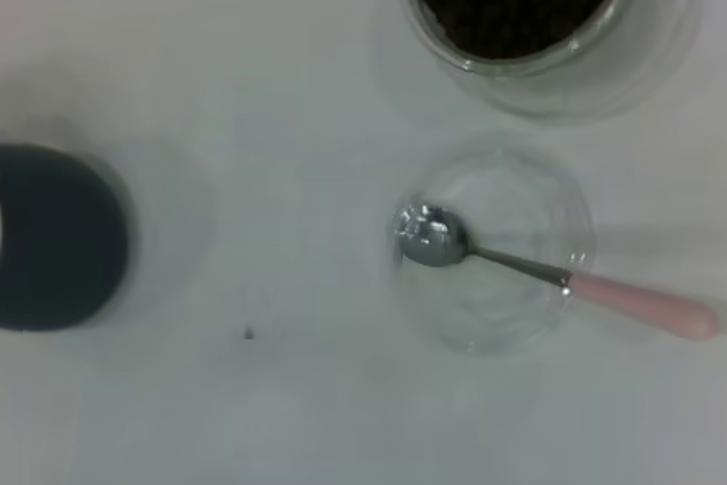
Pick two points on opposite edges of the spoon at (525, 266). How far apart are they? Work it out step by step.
Actual size ≈ 14.4 cm
Edges: (396, 224), (716, 330)
Apparent size = sqrt((716 - 396)^2 + (330 - 224)^2) = 337 px
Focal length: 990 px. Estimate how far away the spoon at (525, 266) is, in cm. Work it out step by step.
Distance = focal length * actual size / apparent size = 990 * 14.4 / 337 = 42.3 cm
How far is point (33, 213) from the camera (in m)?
0.453
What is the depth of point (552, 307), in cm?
41.6
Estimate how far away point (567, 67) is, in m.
0.411
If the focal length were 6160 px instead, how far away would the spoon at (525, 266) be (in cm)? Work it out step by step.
Distance = focal length * actual size / apparent size = 6160 * 14.4 / 337 = 263.2 cm
